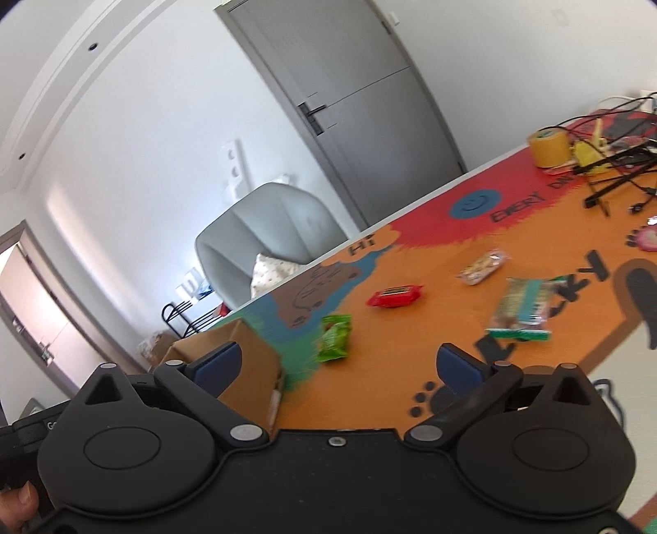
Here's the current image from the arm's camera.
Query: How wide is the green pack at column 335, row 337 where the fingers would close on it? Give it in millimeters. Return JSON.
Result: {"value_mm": 33}
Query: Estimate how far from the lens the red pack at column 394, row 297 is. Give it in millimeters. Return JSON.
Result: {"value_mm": 364}
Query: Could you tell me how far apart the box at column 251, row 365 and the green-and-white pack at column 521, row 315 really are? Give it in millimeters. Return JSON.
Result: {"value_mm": 278}
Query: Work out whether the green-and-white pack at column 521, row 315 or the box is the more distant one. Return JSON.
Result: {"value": "box"}
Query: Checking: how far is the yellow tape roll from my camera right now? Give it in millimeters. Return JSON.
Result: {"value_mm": 395}
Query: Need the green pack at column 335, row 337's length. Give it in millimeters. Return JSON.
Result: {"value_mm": 56}
